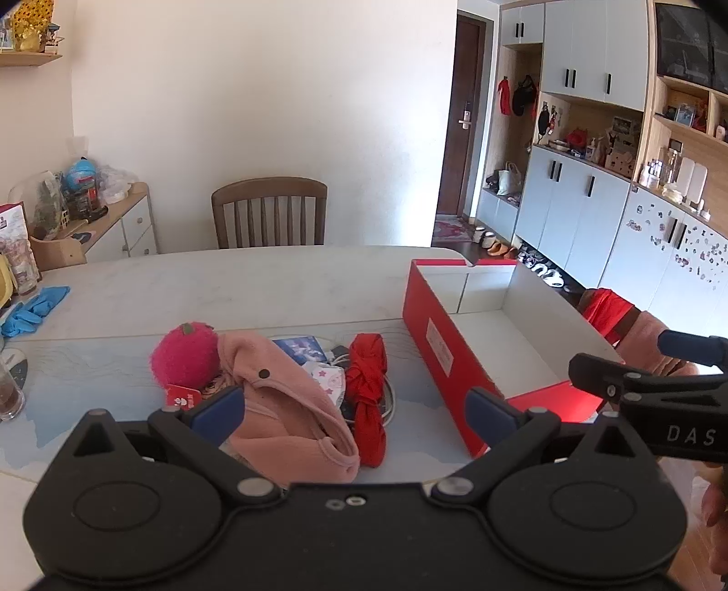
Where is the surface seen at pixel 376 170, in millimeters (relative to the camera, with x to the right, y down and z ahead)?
(72, -588, 1322)

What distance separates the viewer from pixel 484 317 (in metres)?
0.559

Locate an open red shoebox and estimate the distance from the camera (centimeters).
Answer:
(437, 359), 41.5 centimeters

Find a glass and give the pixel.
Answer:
[9, 395]

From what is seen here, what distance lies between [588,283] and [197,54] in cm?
243.3

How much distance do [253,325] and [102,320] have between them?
0.986 ft

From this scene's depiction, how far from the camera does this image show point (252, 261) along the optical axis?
0.682 metres

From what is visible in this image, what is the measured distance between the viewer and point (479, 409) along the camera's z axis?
0.117m

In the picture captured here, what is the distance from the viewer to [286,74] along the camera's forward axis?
1.020 metres

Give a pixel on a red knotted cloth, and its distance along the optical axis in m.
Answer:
[368,395], 0.363 m

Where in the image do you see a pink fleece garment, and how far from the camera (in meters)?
(282,409), 0.314 meters

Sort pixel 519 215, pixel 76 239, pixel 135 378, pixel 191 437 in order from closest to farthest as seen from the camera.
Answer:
pixel 191 437 < pixel 135 378 < pixel 76 239 < pixel 519 215

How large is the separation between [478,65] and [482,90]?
27.1 centimetres

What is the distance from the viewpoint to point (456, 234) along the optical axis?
2.879 m

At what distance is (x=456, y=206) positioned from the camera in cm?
318.3

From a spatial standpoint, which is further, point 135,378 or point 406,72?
point 406,72

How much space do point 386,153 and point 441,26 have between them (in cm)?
64.2

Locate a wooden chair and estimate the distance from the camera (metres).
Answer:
(269, 211), 1.255 metres

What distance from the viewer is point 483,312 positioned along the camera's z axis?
22.51 inches

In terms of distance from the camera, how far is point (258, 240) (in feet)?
4.266

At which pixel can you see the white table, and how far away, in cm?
[227, 291], 58.6 cm

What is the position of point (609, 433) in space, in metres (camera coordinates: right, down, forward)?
(0.073, 0.036, 0.074)

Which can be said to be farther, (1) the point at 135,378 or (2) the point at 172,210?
(2) the point at 172,210
